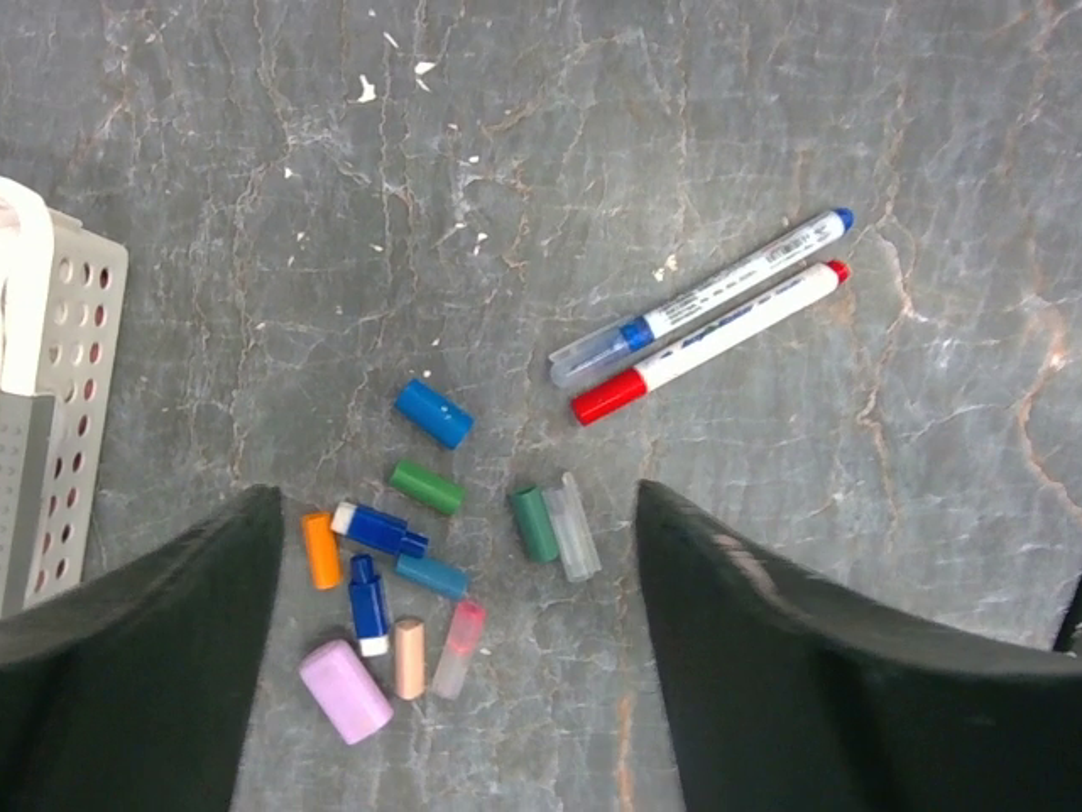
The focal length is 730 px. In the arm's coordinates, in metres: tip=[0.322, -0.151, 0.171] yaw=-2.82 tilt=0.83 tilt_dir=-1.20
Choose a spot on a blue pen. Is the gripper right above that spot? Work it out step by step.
Blue pen: pixel (582, 364)
Going straight down, the gripper lands at: (482, 433)
Offset right in the picture ≈ 0.041 m
Offset up in the picture ≈ 0.028 m
Picture right, in the arm's axes = (cos(yaw), sin(yaw)) = (cos(-2.82), sin(-2.82)) = (-0.949, -0.316)
Picture up, in the arm's axes = (-sin(yaw), cos(yaw)) = (0.316, -0.949)
Move = offset right · picture right + offset up · picture up = 0.041 · (-0.949, -0.316) + 0.028 · (0.316, -0.949) = (-0.030, -0.040) m
New position = tip + move = (0.322, -0.151) + (-0.030, -0.040) = (0.292, -0.191) m
Distance to move = √((-0.030)² + (-0.040)²) = 0.050 m
Lined up (within 0.02 m)? 0.050 ≥ 0.02, so no
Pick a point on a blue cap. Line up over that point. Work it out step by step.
Blue cap: pixel (421, 405)
Going straight down, the gripper lands at: (482, 433)
Offset right in the picture ≈ -0.024 m
Offset up in the picture ≈ 0.012 m
Picture right, in the arm's axes = (cos(yaw), sin(yaw)) = (cos(-2.82), sin(-2.82)) = (-0.949, -0.316)
Picture up, in the arm's axes = (-sin(yaw), cos(yaw)) = (0.316, -0.949)
Move = offset right · picture right + offset up · picture up = -0.024 · (-0.949, -0.316) + 0.012 · (0.316, -0.949) = (0.027, -0.004) m
New position = tip + move = (0.322, -0.151) + (0.027, -0.004) = (0.349, -0.155) m
Distance to move = √(0.027² + (-0.004)²) = 0.027 m
Lined up to begin with (within 0.02 m)? 0.027 ≥ 0.02, so no
